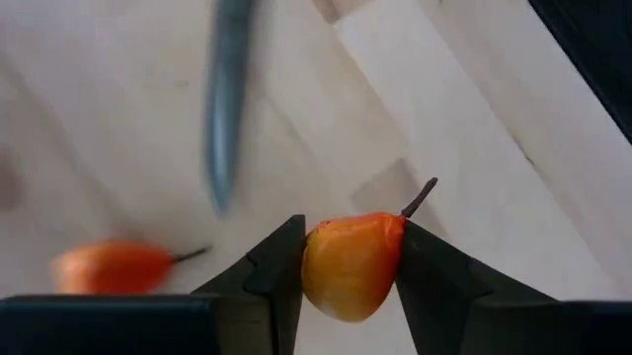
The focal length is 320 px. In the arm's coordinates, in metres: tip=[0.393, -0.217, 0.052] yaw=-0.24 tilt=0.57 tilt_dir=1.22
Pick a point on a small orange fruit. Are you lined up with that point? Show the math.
Small orange fruit: at (352, 265)
Where the gripper would land: (348, 236)
Gap right in the image ≈ -0.002 m
Gap up in the image ≈ -0.009 m
Image right, in the arm's axes = (cos(yaw), sin(yaw)) = (cos(-0.24), sin(-0.24)) = (0.971, -0.238)
Image up, in the arm's axes = (-sin(yaw), cos(yaw)) = (0.238, 0.971)
Move = gap right * image right + gap up * image up = -0.002 * (0.971, -0.238) + (-0.009) * (0.238, 0.971) = (-0.004, -0.008) m
Target = tip + move = (0.393, -0.217) + (-0.004, -0.008) = (0.389, -0.225) m
Length of the move = sqrt((-0.004)^2 + (-0.008)^2) = 0.009 m
Lined up (within 0.02 m)? 0.009 < 0.02, so yes
